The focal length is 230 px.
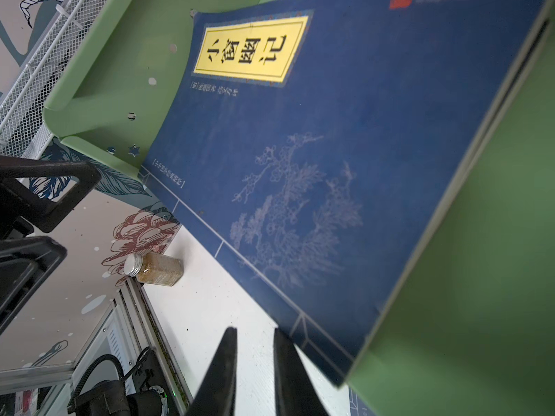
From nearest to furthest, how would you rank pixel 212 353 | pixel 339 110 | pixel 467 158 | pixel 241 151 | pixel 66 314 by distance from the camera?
pixel 467 158 → pixel 339 110 → pixel 241 151 → pixel 212 353 → pixel 66 314

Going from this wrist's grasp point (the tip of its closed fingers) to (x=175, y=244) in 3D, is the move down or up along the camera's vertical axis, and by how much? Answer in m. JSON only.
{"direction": "down", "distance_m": 0.038}

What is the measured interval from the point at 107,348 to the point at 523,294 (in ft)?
2.530

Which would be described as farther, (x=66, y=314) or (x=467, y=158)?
(x=66, y=314)

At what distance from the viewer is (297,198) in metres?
0.097

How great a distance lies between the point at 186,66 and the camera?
174 mm

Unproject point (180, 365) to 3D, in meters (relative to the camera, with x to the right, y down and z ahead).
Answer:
(-0.194, 0.292, 0.452)

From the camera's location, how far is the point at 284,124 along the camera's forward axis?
0.109 meters

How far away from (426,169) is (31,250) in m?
0.173

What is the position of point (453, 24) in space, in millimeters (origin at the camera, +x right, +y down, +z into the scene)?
(54, -54, 78)

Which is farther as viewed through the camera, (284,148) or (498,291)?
(284,148)

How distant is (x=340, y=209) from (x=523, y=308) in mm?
58

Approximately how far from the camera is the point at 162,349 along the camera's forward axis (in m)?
0.485

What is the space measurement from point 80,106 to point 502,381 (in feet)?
0.773

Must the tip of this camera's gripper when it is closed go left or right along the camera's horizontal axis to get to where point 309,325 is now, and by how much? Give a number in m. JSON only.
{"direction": "right", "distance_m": 0.021}

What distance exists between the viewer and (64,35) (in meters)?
0.327

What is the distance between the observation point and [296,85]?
0.361 feet

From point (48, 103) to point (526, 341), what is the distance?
0.239 meters

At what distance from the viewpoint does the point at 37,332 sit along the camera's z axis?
51.7 centimetres

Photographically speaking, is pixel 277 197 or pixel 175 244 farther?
pixel 175 244

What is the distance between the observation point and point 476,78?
7.2cm

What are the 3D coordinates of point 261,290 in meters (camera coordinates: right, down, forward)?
(-0.007, 0.032, 0.096)

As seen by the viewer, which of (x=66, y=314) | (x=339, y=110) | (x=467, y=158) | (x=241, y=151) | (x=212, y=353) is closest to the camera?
(x=467, y=158)

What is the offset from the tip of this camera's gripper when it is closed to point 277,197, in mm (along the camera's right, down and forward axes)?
(10, -53, 8)

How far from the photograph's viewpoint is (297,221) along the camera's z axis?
9.4cm

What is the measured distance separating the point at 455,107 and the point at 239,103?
0.321ft

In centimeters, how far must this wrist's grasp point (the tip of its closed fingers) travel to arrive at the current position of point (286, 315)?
1.9
